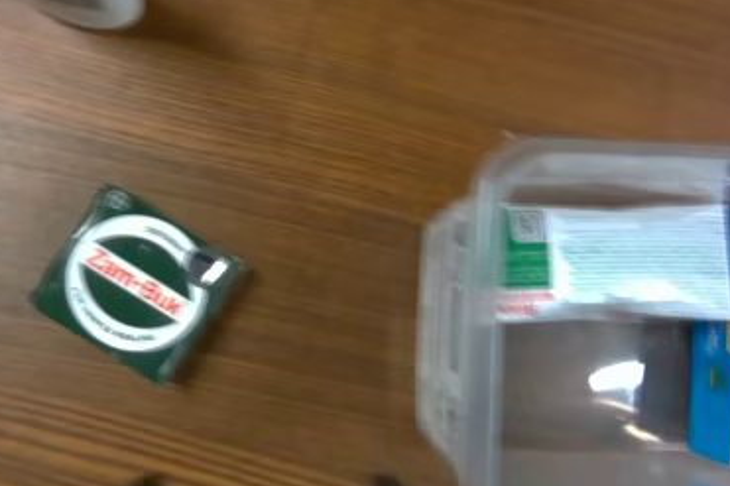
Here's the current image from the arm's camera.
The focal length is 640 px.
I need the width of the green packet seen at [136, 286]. 6.6 cm
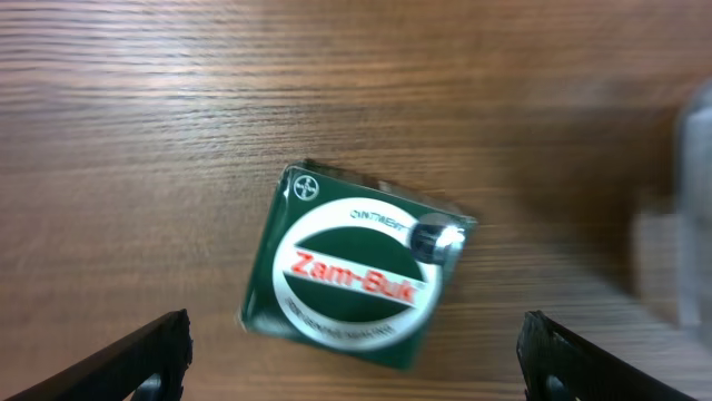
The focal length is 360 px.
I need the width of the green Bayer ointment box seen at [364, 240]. 6.4 cm
